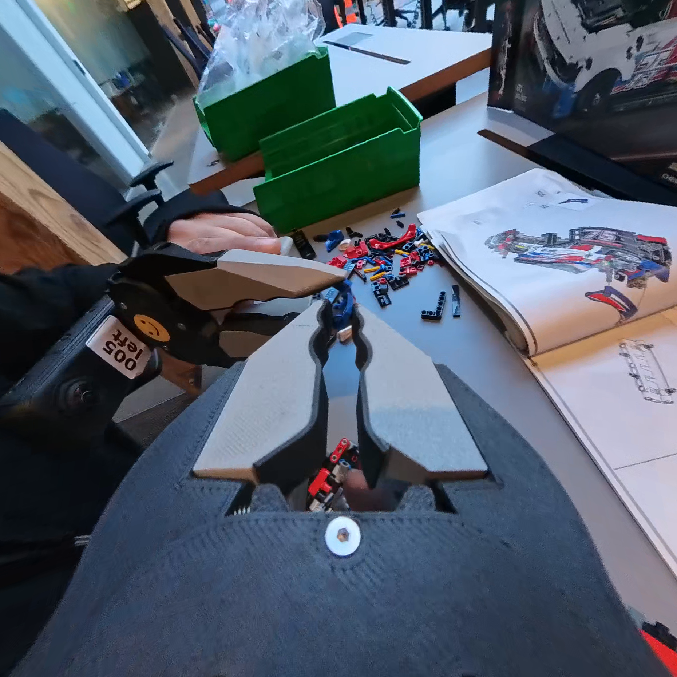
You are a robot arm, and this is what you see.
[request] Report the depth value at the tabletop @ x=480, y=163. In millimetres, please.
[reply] 494 millimetres
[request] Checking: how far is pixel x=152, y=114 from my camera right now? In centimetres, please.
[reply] 491.6 centimetres
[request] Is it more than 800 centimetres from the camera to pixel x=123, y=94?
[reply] no
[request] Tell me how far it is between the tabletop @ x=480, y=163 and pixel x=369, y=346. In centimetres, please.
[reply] 54.6 centimetres
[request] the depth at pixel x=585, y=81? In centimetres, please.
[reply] 39.8 centimetres
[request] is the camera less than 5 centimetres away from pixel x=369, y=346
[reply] no
